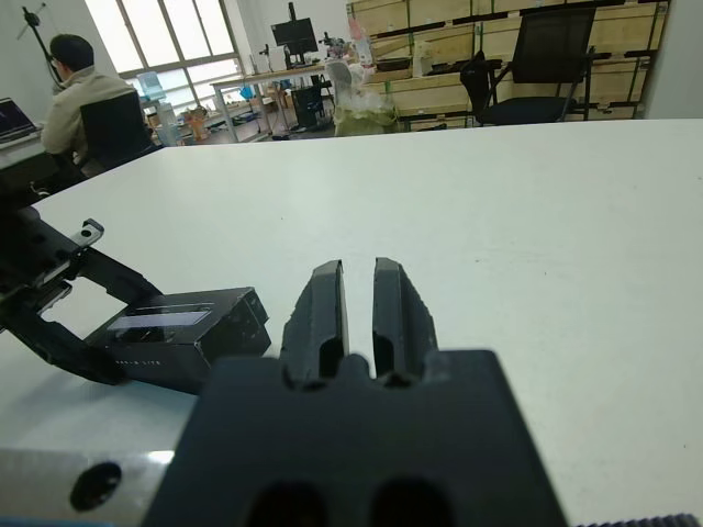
Of the person near x=82, y=93 and the box near x=180, y=328, the one in front from the camera's view is the box.
The z-distance from the camera to pixel x=572, y=35 is 1.81 meters.
The picture puts pixel x=456, y=239 at a depth of 0.30 meters.
The distance between the lens and pixel x=603, y=64 is 2.01 meters.
Of pixel x=394, y=41 and pixel x=503, y=226, the one in front from the camera's view is pixel x=503, y=226.
The picture puts pixel x=15, y=233 at a depth of 0.19 meters.
The depth of pixel x=231, y=65 is 4.42 meters.
